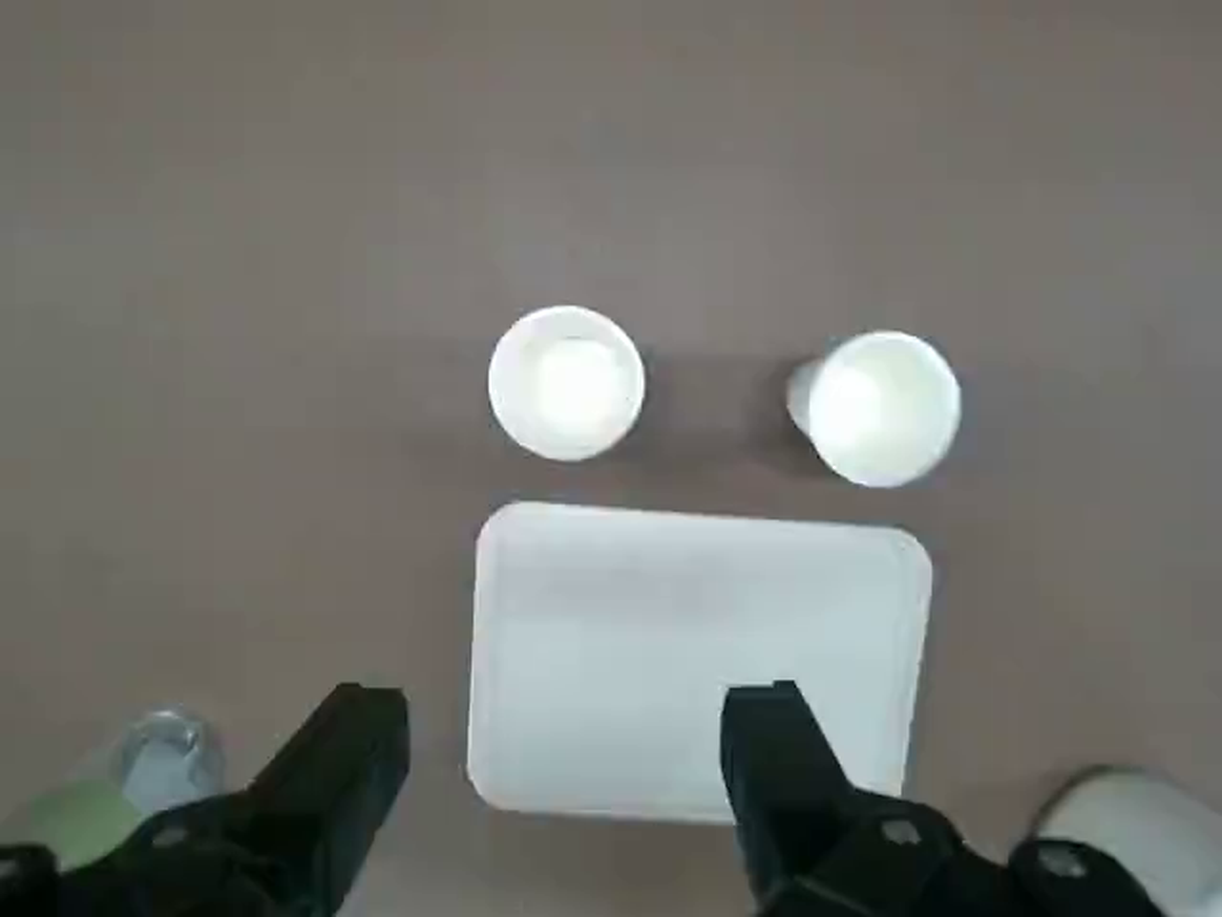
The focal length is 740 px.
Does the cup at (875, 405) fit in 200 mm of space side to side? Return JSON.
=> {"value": true}
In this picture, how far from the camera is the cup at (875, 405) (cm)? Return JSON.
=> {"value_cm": 43}
